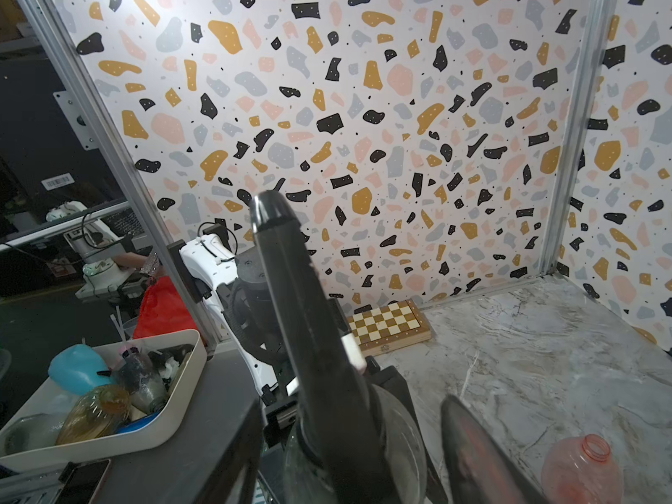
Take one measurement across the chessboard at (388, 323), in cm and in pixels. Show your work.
True size: about 11.5 cm
Opposite edges: (383, 306), (396, 348)
Size in the image = sqrt((396 - 383)^2 + (348 - 306)^2) = 44 px
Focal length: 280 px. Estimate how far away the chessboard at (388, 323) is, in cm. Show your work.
Depth = focal length * true size / size in the image = 280 * 11.5 / 44 = 73.2 cm
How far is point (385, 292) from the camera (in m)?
0.849
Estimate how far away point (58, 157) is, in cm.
62.7
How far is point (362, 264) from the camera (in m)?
0.799
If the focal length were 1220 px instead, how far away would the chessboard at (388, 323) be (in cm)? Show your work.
Depth = focal length * true size / size in the image = 1220 * 11.5 / 44 = 318.9 cm
